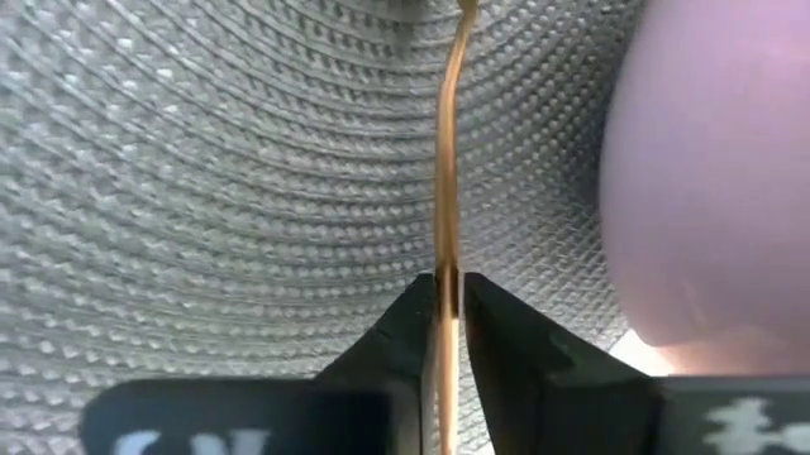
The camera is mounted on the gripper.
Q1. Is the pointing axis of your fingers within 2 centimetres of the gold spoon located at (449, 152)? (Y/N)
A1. N

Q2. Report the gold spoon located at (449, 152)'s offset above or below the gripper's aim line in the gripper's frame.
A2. up by 3.6 centimetres

